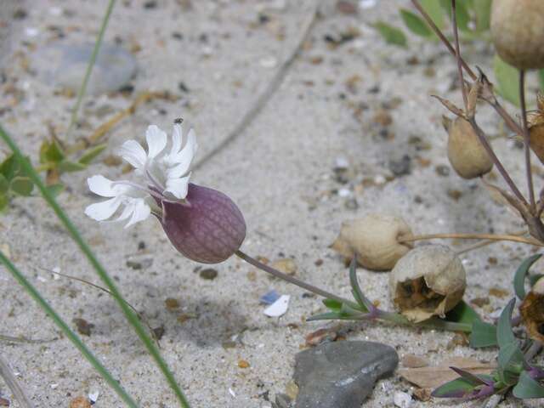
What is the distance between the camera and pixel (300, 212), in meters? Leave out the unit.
0.304

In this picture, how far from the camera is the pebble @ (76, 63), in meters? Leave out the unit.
0.354

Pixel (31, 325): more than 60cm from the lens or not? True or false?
False.

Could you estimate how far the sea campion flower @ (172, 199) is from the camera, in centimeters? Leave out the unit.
22.7

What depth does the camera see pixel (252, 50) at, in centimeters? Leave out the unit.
37.5

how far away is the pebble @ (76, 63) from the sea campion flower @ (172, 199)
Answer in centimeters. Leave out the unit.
13.9

